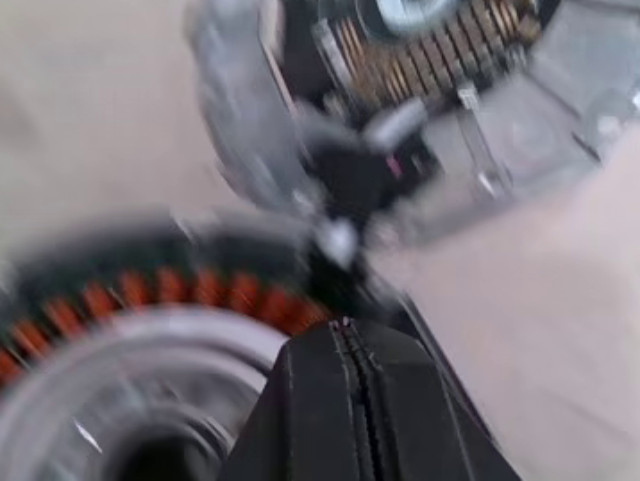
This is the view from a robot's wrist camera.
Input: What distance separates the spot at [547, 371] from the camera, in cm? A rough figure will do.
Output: 13 cm, roughly.
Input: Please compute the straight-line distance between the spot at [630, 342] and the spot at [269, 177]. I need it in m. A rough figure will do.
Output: Straight line: 0.07 m.
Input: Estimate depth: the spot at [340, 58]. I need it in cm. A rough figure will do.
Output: It's about 12 cm away.
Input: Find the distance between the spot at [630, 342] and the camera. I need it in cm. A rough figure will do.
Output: Estimated at 13 cm.
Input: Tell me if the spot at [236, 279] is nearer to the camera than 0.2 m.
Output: Yes
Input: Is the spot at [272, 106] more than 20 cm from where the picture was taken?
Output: No
